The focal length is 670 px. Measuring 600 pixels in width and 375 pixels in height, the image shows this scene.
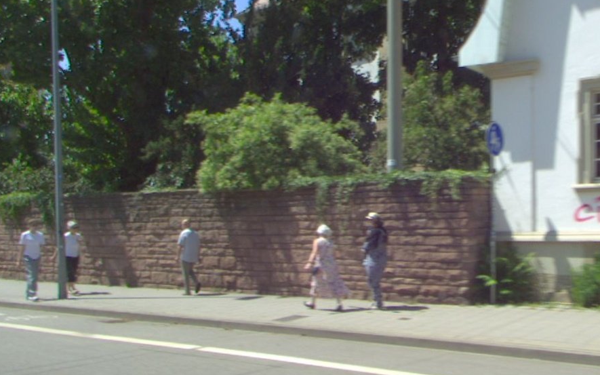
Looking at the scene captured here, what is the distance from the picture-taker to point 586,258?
434 inches

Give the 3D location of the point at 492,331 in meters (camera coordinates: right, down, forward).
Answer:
(2.80, 2.01, 9.30)

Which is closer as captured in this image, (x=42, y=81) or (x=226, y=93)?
(x=226, y=93)

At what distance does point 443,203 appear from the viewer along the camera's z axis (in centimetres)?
1208

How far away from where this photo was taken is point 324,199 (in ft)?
45.6

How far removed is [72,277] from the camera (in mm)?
16844

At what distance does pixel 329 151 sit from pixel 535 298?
601cm

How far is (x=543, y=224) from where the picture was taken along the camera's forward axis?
1170 cm

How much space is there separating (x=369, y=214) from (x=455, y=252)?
205cm

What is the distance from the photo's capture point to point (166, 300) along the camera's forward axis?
1483 centimetres

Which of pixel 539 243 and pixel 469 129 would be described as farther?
pixel 469 129

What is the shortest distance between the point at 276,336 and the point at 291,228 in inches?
177

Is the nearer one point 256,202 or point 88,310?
point 88,310

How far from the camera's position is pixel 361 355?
334 inches

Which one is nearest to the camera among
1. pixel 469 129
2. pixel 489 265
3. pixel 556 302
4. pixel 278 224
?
pixel 556 302

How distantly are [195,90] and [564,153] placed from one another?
12927 mm

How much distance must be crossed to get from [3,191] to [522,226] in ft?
60.2

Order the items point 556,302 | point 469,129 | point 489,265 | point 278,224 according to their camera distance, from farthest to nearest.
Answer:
point 469,129
point 278,224
point 489,265
point 556,302

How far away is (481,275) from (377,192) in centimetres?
258

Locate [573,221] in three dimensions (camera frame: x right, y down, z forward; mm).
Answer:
(4885, 563, 11306)

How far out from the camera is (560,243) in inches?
445

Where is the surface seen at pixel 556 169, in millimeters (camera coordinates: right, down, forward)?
(4646, -339, 11571)

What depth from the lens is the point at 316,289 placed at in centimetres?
1206
